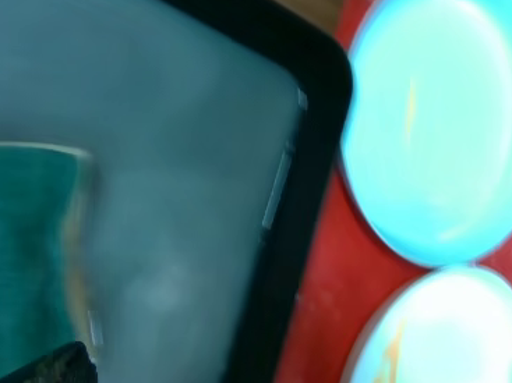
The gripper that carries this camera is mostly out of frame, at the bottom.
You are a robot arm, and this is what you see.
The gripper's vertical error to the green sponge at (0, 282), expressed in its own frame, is 3.4 centimetres down.
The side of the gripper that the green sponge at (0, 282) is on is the left.
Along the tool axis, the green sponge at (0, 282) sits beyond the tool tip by 7.6 centimetres.
